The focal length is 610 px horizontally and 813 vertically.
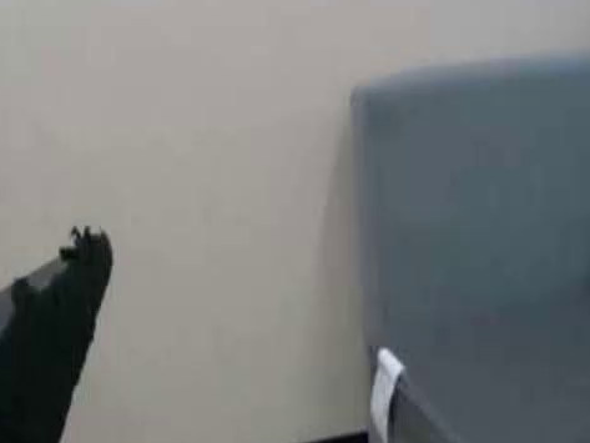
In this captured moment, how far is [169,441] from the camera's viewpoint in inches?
46.11

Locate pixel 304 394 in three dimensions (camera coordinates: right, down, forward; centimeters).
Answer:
(2.1, 25.9, 119.9)

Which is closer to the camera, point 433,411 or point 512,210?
point 433,411

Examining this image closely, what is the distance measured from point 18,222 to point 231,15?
465 mm

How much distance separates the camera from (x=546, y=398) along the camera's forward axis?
2.204ft

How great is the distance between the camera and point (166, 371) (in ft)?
3.79

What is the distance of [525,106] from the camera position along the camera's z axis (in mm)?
1001

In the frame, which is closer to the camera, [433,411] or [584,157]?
[433,411]

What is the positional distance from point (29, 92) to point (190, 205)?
30.6 cm

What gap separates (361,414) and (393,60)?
528mm

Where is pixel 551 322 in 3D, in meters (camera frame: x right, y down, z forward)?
(0.380, 0.112, 0.882)

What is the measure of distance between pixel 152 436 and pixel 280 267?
0.35 meters

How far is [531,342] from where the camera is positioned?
32.41 inches

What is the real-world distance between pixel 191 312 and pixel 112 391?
0.18 meters

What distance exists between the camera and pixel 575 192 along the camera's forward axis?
1005 millimetres

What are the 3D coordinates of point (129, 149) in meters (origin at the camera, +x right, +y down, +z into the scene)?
(-0.293, -0.095, 1.096)

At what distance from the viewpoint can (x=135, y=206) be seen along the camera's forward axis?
1110mm

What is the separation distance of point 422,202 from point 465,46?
0.29m

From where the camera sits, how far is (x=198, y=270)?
113.9 centimetres

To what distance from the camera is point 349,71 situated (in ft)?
3.70

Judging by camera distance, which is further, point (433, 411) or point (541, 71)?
point (541, 71)
